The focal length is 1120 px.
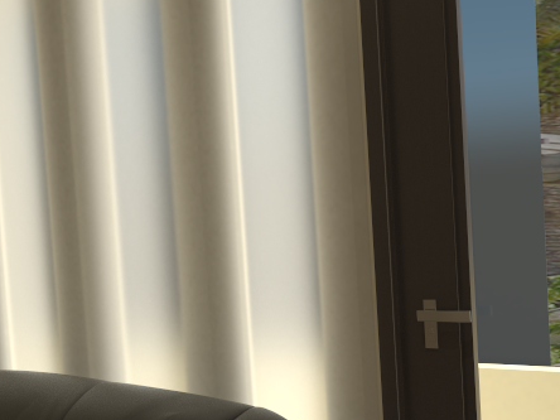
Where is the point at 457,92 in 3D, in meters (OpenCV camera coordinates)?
(0.45, -0.30, 2.94)

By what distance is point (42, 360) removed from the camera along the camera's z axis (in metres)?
3.86

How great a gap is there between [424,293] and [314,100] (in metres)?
0.61

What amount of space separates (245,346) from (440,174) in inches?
31.7

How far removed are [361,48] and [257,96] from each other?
35 cm

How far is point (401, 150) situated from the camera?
3.03m

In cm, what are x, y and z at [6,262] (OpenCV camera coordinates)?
(-98, 19, 394)

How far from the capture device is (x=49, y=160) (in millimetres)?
3781

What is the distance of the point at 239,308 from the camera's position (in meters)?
3.33

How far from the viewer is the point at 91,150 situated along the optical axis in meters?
3.66

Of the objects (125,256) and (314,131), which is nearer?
(314,131)

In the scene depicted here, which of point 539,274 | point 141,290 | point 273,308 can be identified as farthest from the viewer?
point 141,290

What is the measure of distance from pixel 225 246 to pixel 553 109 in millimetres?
1049

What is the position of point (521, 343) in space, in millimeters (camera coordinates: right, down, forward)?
(615, 343, 2888)

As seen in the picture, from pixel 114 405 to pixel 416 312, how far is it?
36.1 inches

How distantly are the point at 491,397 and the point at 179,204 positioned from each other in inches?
44.1

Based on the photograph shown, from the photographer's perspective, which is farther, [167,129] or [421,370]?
[167,129]

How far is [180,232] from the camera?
3.45 m

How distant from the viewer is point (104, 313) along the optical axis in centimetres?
367

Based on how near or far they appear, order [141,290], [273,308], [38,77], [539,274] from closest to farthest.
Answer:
[539,274] < [273,308] < [141,290] < [38,77]

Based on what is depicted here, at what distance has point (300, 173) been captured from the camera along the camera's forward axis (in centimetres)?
318

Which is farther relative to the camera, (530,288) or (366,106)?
(366,106)

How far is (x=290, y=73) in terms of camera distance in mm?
3178
